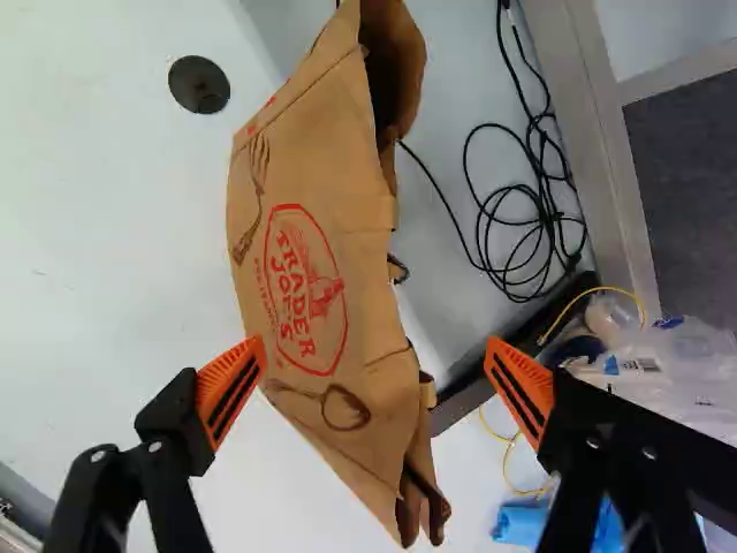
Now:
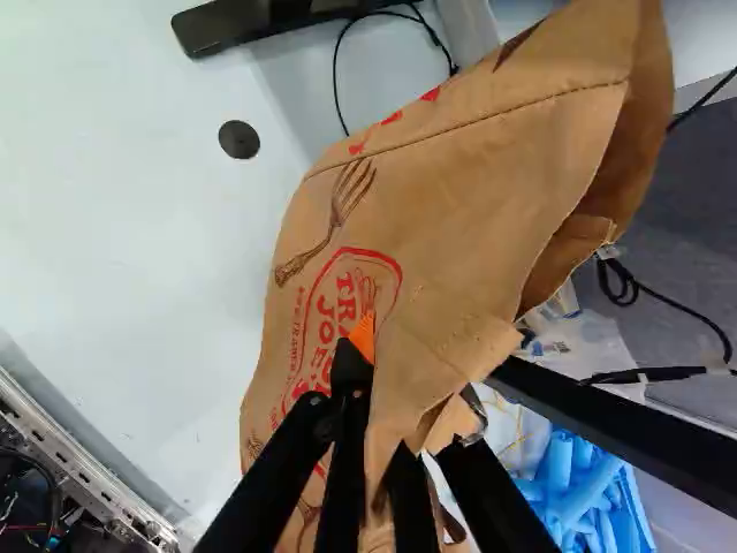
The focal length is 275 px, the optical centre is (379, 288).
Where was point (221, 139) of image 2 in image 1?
[173, 87]
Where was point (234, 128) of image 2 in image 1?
[189, 68]
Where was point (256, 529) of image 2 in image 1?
on the gripper
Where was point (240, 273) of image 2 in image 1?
[211, 280]
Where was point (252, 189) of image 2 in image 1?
[222, 158]
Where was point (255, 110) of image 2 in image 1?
[220, 38]
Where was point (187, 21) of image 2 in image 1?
out of view
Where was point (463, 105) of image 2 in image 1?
moved
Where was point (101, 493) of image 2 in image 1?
out of view
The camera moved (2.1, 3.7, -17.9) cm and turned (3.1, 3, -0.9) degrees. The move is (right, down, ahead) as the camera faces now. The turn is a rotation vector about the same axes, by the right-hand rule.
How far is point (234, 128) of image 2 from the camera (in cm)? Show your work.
In image 1: (189, 68)
Lens distortion: small
With the camera's turn undone = (189, 68) rotated by (-3.1, -3, 0.9) degrees = (179, 81)
Disparity in x = 179 - 234 = -55 px
Pixels from centre = 179 - 379 = -200 px
Depth = (focal length × move right - pixels from centre × move ahead) / disparity = (275 × 2.1 - (-200) × (-17.9)) / (-55) = (577.5 - 3580) / (-55) = -3002.5 / (-55) = 54.6 cm
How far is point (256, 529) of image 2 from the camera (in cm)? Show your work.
In image 1: it moves with the camera, so can't triangulate
Depth ≈ 8.1 cm
